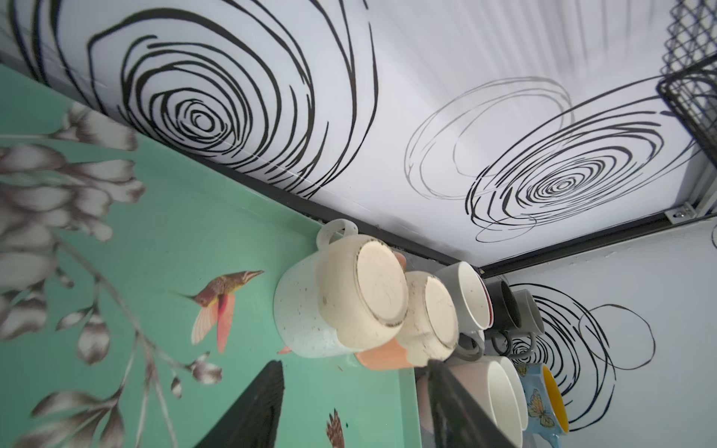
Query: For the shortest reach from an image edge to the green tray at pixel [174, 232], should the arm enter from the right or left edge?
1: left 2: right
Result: 1
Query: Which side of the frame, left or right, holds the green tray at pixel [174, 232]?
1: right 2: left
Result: 2
